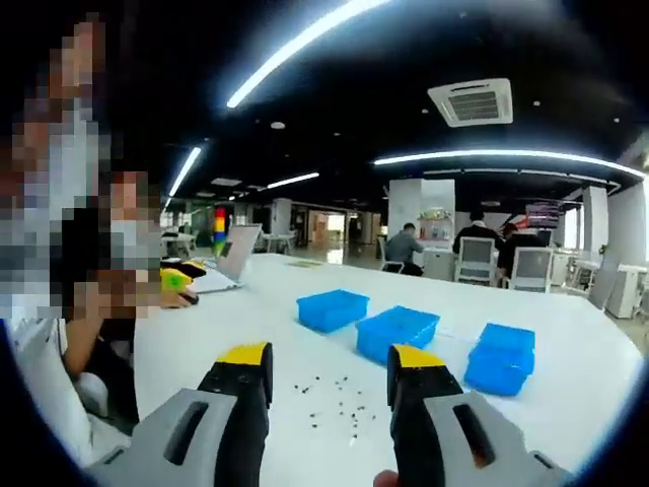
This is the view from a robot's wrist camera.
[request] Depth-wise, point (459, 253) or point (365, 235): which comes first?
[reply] Point (459, 253) is closer to the camera.
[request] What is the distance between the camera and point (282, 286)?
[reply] Approximately 0.83m.
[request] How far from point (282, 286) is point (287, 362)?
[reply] About 0.51m, straight-line.
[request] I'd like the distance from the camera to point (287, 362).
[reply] 0.33m.
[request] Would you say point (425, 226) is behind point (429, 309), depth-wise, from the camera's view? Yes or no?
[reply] Yes
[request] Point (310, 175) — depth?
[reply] Around 4.95m.
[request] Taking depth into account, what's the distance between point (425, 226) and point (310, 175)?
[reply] My estimate is 2.88m.
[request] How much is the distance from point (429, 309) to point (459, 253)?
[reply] Around 2.11m, point to point.
